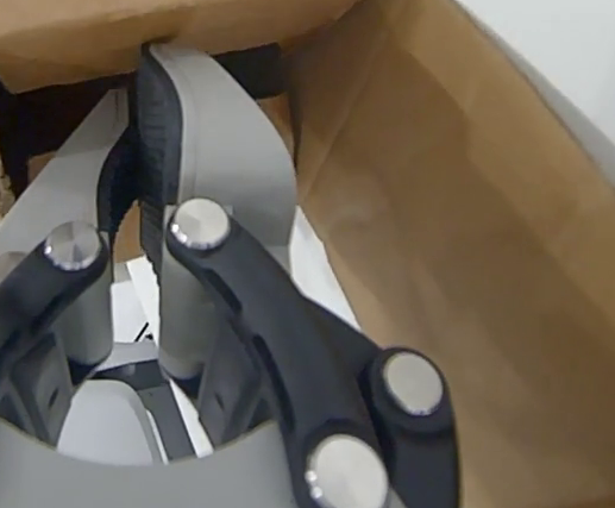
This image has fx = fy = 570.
If I'm looking through this camera, how far away is the surface at (572, 268), in mm? Number only.
97

If I'm looking through this camera, how far away is the surface at (176, 152), in mm? Number only.
92

If I'm looking through this camera, how far away is the surface at (612, 497), in mm? Number only.
108

If I'm looking through this camera, how far away is the surface at (592, 51), in mm? Number only.
77

If I'm looking through this camera, how far away is the surface at (441, 204), in mm? Number only.
114

